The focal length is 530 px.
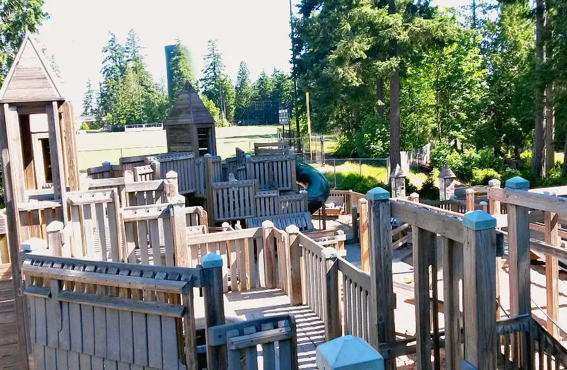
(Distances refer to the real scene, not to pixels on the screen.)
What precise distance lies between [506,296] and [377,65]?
681 inches

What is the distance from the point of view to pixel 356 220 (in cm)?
1666

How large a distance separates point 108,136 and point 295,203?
57.7m

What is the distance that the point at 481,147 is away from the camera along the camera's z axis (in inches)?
1312

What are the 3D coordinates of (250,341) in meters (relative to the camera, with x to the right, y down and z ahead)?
(-0.24, 1.15, 3.88)

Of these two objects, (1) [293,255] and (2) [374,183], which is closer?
(1) [293,255]

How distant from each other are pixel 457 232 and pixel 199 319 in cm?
326

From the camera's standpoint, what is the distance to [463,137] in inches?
1292

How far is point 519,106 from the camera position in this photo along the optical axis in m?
30.9

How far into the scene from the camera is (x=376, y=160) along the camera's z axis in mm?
31891

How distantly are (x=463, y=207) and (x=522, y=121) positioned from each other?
19453 millimetres

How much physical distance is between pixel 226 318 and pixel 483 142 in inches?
1188

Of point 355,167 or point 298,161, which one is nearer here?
point 298,161

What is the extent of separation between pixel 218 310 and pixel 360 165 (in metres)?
24.2

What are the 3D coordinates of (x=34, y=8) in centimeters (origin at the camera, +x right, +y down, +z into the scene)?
(-1351, -959, 2891)

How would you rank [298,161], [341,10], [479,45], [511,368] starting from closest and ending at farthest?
[511,368], [298,161], [341,10], [479,45]

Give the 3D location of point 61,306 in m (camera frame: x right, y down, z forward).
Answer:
(-2.11, 1.16, 5.05)

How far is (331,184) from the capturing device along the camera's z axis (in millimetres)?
29047

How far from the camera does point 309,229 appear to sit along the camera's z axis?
16.1 metres

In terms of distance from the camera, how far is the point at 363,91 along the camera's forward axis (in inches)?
1268

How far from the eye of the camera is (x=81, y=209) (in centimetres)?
768

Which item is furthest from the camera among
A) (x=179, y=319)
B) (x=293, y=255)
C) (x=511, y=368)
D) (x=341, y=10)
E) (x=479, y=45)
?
(x=479, y=45)

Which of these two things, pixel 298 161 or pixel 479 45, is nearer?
pixel 298 161
